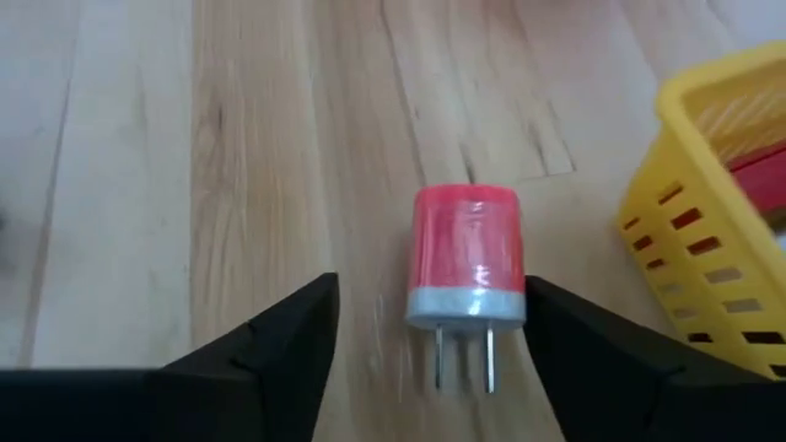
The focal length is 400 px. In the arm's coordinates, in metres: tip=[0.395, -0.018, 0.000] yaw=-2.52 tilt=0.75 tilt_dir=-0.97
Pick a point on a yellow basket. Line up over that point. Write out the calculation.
Yellow basket: at (725, 209)
Spot straight below the gripper: (431, 290)
Offset right in the image ≈ 0.055 m
Offset up in the image ≈ 0.008 m
Image right, in the arm's axes = (cos(yaw), sin(yaw)) = (cos(-2.52), sin(-2.52)) = (-0.813, -0.582)
Image up, in the arm's axes = (-sin(yaw), cos(yaw)) = (0.582, -0.813)
Move = offset right × image right + offset up × image up = 0.055 × (-0.813, -0.582) + 0.008 × (0.582, -0.813) = (-0.040, -0.039) m
Goal = tip + move = (0.395, -0.018) + (-0.040, -0.039) = (0.355, -0.057) m
Distance to move = √((-0.040)² + (-0.039)²) = 0.056 m
Lined up already (within 0.02 m)? 0.056 ≥ 0.02, so no
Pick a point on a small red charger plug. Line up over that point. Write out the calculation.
Small red charger plug: at (467, 264)
Spot straight below the gripper: (431, 290)
Offset right in the image ≈ 0.007 m
Offset up in the image ≈ 0.003 m
Image right, in the arm's axes = (cos(yaw), sin(yaw)) = (cos(-2.52), sin(-2.52)) = (-0.813, -0.582)
Image up, in the arm's axes = (-sin(yaw), cos(yaw)) = (0.582, -0.813)
Move = offset right × image right + offset up × image up = 0.007 × (-0.813, -0.582) + 0.003 × (0.582, -0.813) = (-0.004, -0.007) m
Goal = tip + move = (0.395, -0.018) + (-0.004, -0.007) = (0.391, -0.025) m
Distance to move = √((-0.004)² + (-0.007)²) = 0.008 m
Lined up already (within 0.02 m)? 0.008 < 0.02, so yes
